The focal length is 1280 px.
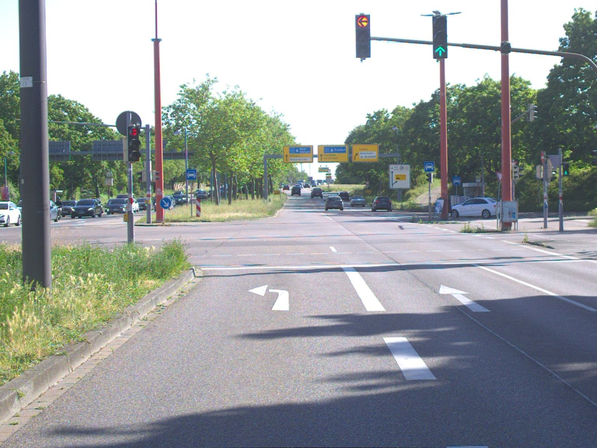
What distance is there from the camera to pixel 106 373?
36.0ft

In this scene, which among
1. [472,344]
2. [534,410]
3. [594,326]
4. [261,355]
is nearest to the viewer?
[534,410]

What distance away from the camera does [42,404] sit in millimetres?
9432

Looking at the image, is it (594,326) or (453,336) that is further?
(594,326)

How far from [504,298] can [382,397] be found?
9466 mm

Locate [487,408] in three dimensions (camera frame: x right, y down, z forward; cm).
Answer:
(137, 133, 923)

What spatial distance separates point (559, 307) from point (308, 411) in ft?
30.0

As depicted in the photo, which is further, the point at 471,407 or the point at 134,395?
the point at 134,395

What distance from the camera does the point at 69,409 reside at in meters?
9.29

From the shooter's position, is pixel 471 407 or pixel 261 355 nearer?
pixel 471 407

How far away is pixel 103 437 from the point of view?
8.15 meters

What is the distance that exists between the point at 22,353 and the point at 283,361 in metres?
2.44

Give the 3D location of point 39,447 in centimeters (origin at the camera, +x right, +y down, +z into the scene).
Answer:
(-158, 135, 782)

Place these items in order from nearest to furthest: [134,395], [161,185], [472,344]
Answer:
[134,395], [472,344], [161,185]

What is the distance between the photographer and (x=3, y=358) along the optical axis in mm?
10042

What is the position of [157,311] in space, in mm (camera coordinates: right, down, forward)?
(-1777, 1105, 16176)

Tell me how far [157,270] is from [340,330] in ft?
20.2

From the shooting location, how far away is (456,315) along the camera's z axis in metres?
16.6

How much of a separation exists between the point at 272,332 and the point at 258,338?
2.20 ft

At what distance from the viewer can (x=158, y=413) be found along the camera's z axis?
9.03 meters

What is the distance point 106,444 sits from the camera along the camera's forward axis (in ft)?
25.9

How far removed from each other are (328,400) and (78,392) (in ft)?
6.33

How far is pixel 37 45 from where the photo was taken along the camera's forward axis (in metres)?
14.6
